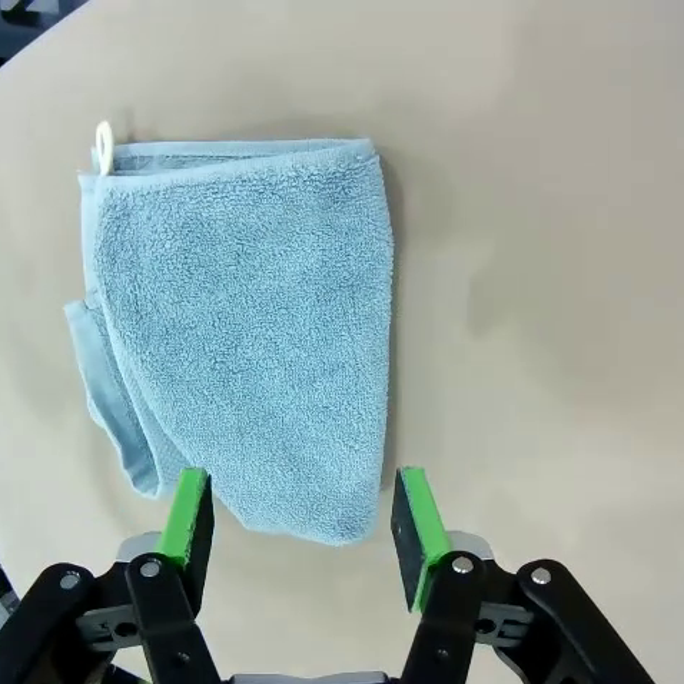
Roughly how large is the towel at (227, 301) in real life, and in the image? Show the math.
Real size ≈ 17.2 cm
Opposite edges: (221, 502), (233, 141)
Size in pixels = √((233 - 221)² + (502 - 141)²) = 361 px
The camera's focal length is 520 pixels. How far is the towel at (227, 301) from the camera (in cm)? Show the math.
Distance = focal length · real size / size in pixels = 520 · 17.2 / 361 = 24.8 cm
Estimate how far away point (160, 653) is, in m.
0.07
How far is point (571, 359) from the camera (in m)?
0.19
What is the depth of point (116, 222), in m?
0.23
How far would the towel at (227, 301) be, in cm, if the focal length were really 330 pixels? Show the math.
Distance = focal length · real size / size in pixels = 330 · 17.2 / 361 = 15.7 cm
